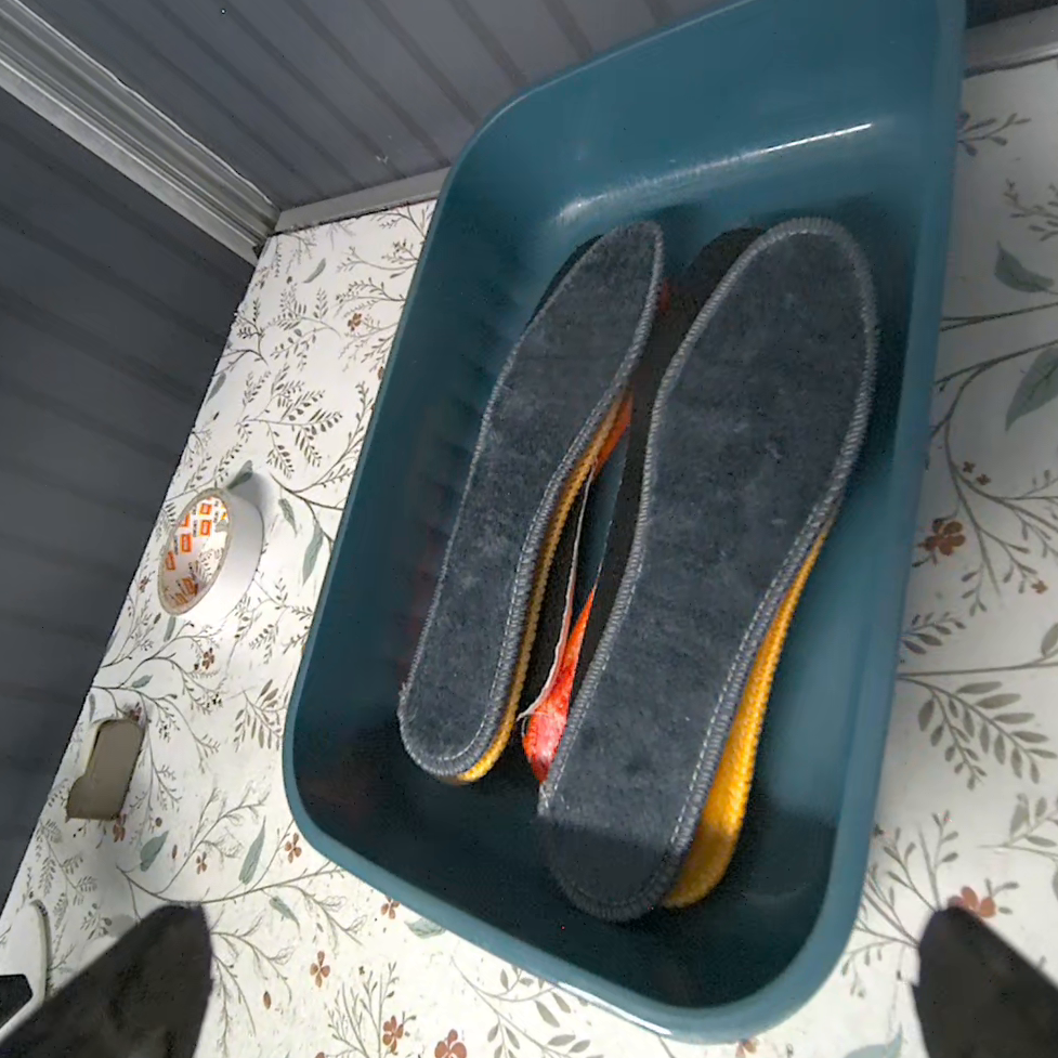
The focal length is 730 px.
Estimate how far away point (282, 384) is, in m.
0.57
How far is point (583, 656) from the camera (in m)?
0.29
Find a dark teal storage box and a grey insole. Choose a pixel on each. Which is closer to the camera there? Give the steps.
Dark teal storage box: at (784, 109), depth ≈ 32.4 cm
Grey insole: at (769, 380), depth ≈ 27.8 cm
Comparison: 27.8 < 32.4
Closer to the camera: grey insole
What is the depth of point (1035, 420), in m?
0.25
